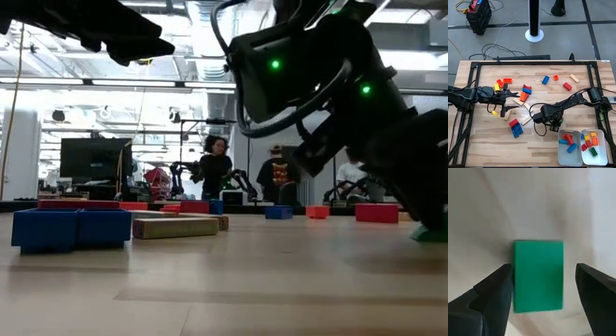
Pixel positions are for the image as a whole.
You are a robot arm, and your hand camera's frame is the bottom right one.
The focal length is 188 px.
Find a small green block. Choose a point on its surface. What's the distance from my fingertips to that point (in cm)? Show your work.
Where the fingertips would meet: pixel (548, 272), depth ≈ 10.9 cm
Small green block: pixel (538, 275), depth ≈ 11.2 cm
Forward = object depth − fingertip depth = 11.2 − 10.9 = 0.3 cm
Right of the fingertips ≈ -0.6 cm
Down from the fingertips ≈ 0.3 cm
Distance = √(forward² + right² + down²) = √(0.3² + (-0.6)² + 0.3²) = 0.7 cm
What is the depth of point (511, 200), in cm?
9.0
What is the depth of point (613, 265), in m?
0.145
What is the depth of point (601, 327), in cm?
7.8
